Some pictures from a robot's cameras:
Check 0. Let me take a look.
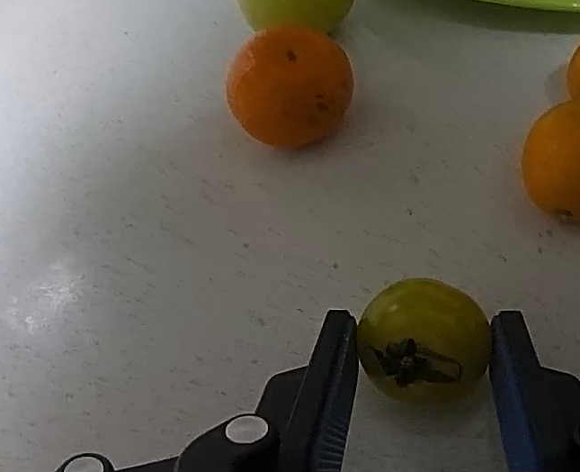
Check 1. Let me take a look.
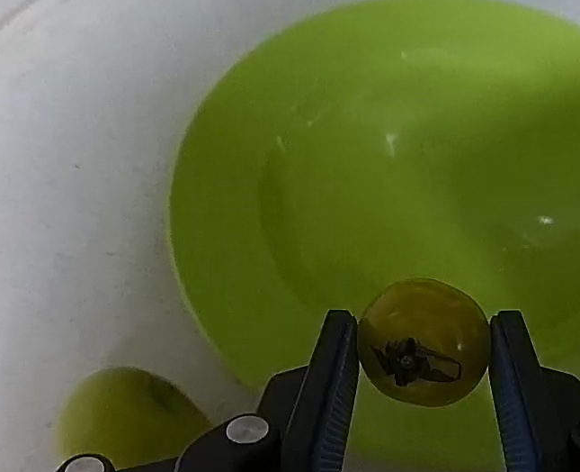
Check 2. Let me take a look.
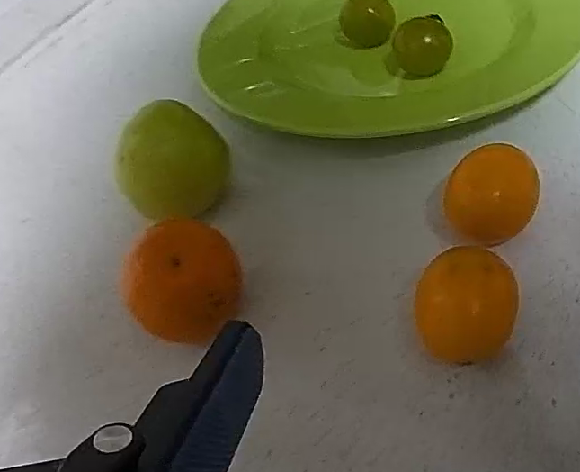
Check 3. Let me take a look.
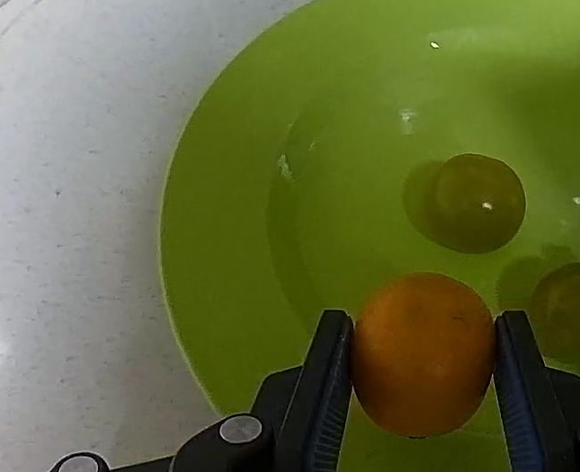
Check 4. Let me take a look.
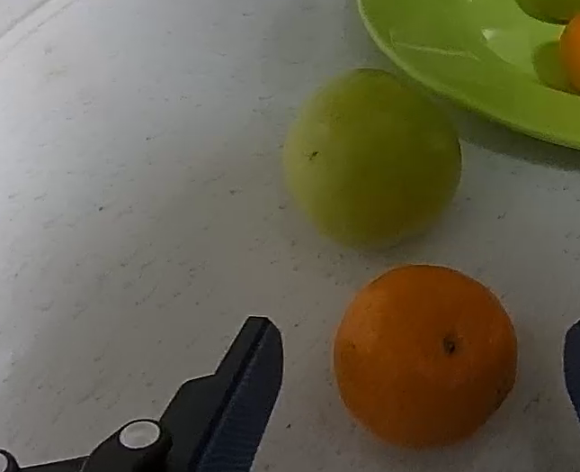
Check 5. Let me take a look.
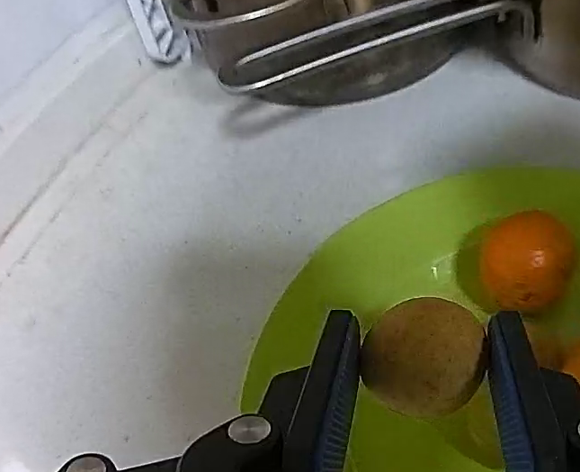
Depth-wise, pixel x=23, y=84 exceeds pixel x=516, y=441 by 24cm.
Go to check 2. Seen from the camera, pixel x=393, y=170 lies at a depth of 22cm.
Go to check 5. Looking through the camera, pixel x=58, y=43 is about 34cm away.
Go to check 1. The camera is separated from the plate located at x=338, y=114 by 23cm.
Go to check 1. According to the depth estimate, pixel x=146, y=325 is 20cm from the camera.
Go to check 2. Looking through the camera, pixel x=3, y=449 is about 18cm away.
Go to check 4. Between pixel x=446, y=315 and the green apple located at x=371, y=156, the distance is 5cm.
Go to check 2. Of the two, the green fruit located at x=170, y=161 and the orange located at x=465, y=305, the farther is the green fruit.
